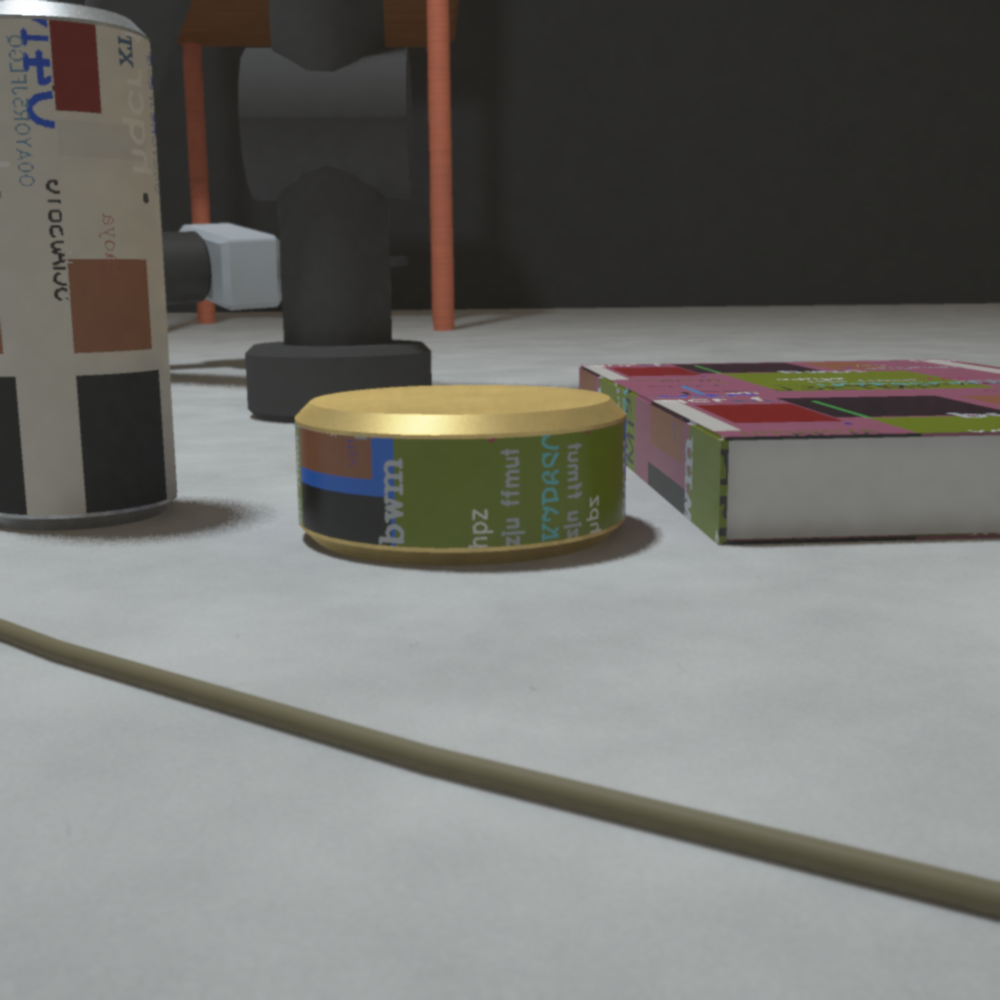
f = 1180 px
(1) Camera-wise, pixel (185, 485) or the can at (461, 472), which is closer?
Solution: can at (461, 472)
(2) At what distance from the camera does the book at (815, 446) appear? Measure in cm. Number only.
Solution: 28.9
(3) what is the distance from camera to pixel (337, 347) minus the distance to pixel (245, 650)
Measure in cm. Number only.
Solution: 33.3
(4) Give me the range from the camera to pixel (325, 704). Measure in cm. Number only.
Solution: 18.4
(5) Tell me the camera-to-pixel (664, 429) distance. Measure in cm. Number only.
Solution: 35.0
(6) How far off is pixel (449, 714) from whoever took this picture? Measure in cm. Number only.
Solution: 17.9
